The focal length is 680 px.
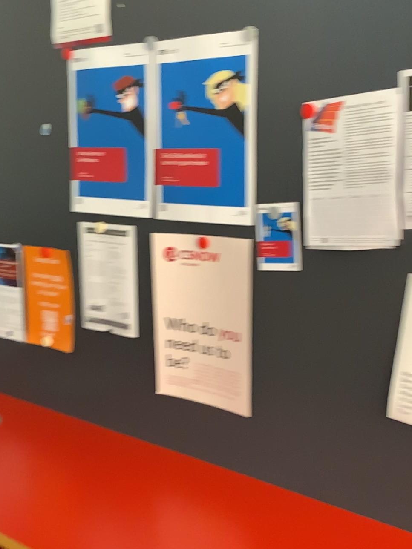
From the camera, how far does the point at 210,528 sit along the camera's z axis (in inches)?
55.3

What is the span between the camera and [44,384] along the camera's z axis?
6.73 ft

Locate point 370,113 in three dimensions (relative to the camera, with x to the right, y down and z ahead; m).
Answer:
(0.32, -0.31, 1.30)

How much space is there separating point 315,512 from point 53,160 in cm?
114

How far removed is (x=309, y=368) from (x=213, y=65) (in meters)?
0.70

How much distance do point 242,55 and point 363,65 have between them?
0.94 ft

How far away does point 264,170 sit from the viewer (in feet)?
4.84

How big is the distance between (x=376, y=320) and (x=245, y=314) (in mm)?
319

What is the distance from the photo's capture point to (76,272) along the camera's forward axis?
6.22 feet

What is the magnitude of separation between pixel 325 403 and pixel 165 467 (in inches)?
18.1

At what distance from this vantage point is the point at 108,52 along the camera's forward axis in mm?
1710

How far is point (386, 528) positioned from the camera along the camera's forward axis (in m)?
1.39

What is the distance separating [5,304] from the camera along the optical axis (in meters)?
2.13

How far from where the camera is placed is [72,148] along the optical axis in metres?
1.83

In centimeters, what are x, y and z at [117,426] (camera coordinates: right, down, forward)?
(-24, 41, 186)

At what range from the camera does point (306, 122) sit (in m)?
1.39

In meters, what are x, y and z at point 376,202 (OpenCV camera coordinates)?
(0.33, -0.14, 1.30)

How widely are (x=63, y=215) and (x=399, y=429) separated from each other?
1061 mm
